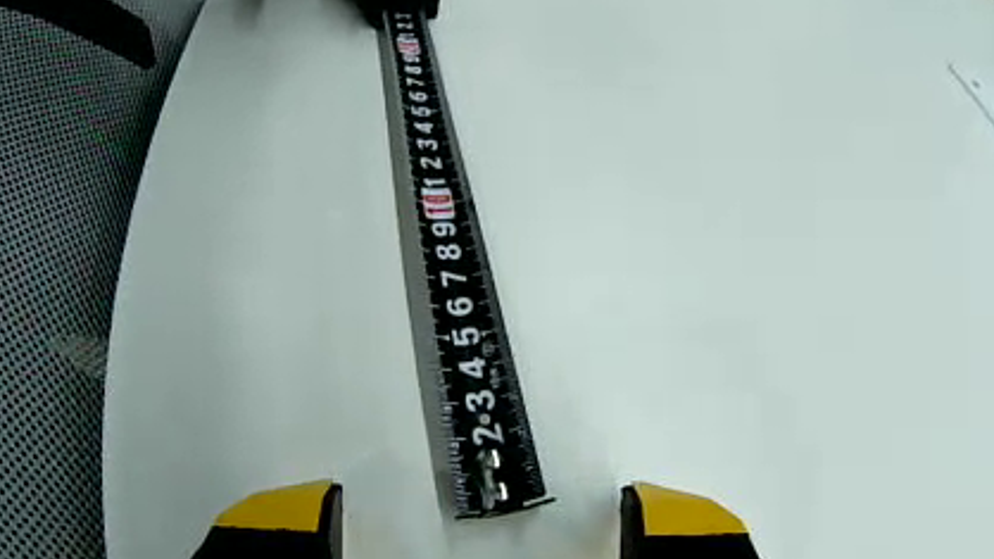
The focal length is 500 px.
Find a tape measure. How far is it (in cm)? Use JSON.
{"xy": [488, 455], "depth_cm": 12.9}
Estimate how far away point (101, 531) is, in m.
0.133
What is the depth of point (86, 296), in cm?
18.0
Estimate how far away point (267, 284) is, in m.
0.167
